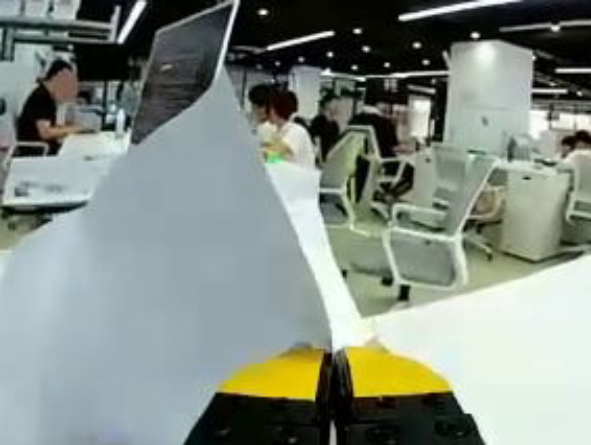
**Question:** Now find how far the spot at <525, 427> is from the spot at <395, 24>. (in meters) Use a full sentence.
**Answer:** The spot at <395, 24> and the spot at <525, 427> sit about 4.80 m from each other.

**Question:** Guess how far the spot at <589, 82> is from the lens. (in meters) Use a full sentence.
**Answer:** From where the picture was taken, the spot at <589, 82> is about 4.11 m away.

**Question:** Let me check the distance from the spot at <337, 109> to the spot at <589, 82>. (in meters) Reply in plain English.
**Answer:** Straight-line distance, the spot at <337, 109> to the spot at <589, 82>: 3.05 m.

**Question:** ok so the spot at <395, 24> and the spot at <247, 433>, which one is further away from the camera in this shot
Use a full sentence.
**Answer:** Of the spot at <395, 24> and the spot at <247, 433>, the one sitting further away is the spot at <395, 24>.

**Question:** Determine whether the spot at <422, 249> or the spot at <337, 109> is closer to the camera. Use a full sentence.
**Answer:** Looking at the spot at <422, 249> and the spot at <337, 109>, what sits nearer the lens is the spot at <422, 249>.

